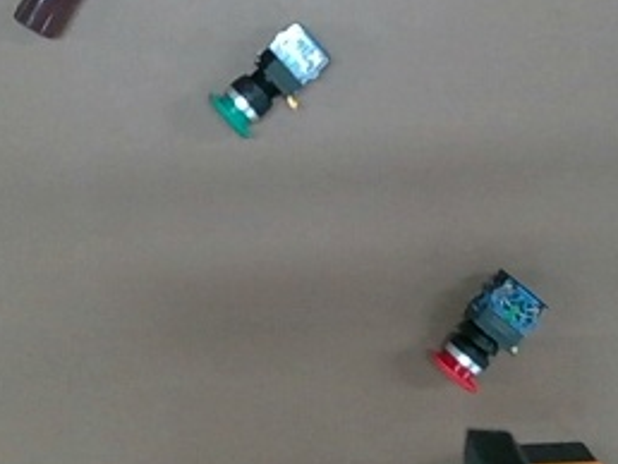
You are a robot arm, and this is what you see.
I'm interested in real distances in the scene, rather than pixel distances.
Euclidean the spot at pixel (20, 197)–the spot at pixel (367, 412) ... 11.1 in.
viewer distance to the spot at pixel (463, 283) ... 25.6 in.
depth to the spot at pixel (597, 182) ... 25.1 in.
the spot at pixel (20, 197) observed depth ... 24.7 in.
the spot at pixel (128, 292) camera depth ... 25.4 in.
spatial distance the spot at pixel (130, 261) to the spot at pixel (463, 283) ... 9.0 in.
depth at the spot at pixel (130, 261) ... 25.2 in.
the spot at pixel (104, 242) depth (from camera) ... 25.0 in.
